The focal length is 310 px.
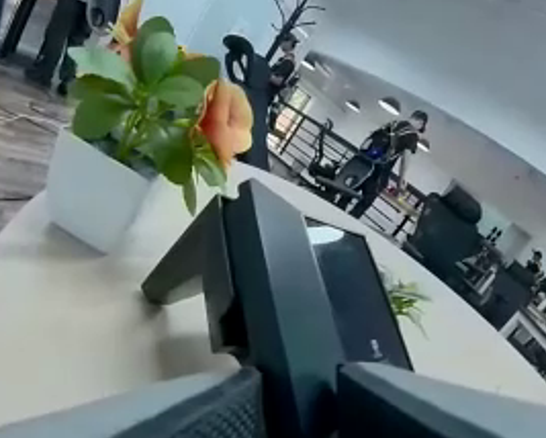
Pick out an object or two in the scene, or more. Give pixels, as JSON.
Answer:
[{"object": "handset", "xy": [281, 314]}]

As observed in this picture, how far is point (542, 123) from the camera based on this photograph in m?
3.109

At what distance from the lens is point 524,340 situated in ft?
6.122

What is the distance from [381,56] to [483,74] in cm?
163.1

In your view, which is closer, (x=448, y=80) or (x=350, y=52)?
(x=448, y=80)

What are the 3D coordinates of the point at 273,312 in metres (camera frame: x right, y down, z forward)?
(0.000, 0.034, 0.110)

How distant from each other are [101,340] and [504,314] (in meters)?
3.041

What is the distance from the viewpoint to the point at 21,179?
1.283 m

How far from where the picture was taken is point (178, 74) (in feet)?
0.488

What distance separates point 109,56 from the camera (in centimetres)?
13.2

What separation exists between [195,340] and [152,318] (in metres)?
0.031

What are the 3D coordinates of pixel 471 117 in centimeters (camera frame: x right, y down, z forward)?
(275.3, -143.6, 371.5)

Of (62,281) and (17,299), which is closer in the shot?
(17,299)

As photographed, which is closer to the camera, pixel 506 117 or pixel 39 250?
pixel 39 250

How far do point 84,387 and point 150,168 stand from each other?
0.127 meters

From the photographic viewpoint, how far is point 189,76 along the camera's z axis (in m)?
0.148

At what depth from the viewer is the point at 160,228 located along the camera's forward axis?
10.70 inches

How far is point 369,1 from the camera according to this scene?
4474mm
